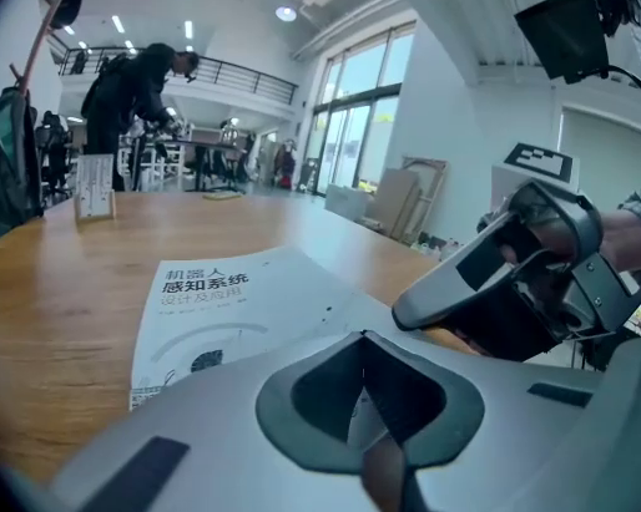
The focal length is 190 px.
Query: Please give distance of point (450, 151) from point (301, 105). (Unit: cm) Number only.
Result: 461
Query: please estimate depth for point (405, 113)
(Unit: cm) Number only.
Result: 234
Query: So how far away from us is point (306, 188) in this picture? (Unit: cm) Number only.
Result: 482
Query: What's the z-distance of point (297, 127) from the camera? (Unit: cm) Number only.
Result: 470
Query: Is the camera more than 200 cm away from point (301, 105)? Write 1 for yes and 0 for no.
Result: 1
Query: If you measured straight from point (368, 62) to point (297, 127) with a ruler, what would you get? (Unit: cm) Number only.
Result: 255
Query: How far is point (374, 123) away from point (306, 188)? (Unit: cm) Number only.
Result: 237
